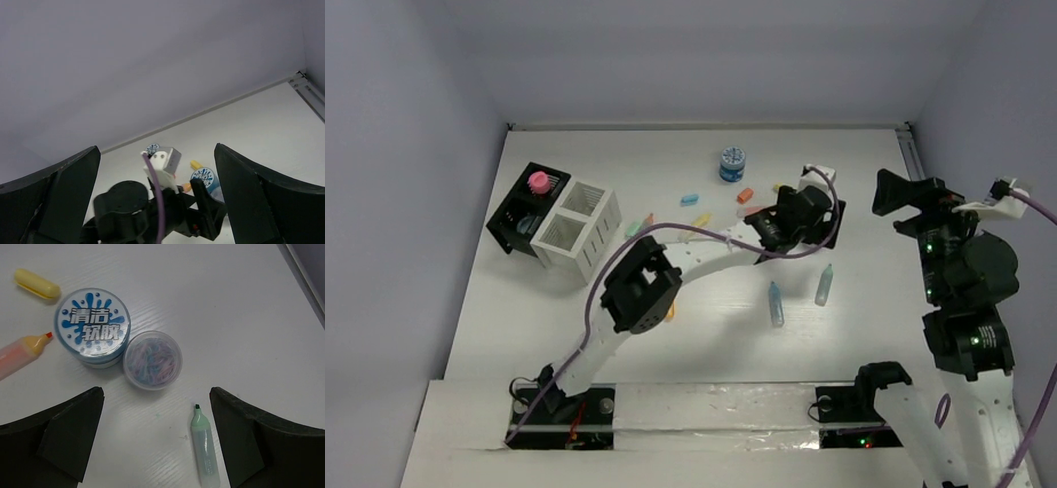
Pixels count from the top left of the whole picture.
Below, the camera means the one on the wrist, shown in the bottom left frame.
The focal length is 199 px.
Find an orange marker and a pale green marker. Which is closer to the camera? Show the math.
Orange marker: at (20, 353), depth ≈ 20.6 cm
Pale green marker: at (206, 447), depth ≈ 24.1 cm
Comparison: 20.6 < 24.1
Closer: orange marker
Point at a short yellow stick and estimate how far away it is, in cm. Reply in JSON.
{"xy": [37, 283], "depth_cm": 21.0}
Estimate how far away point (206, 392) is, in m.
0.258
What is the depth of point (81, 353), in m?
0.167
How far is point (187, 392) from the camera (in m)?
0.252
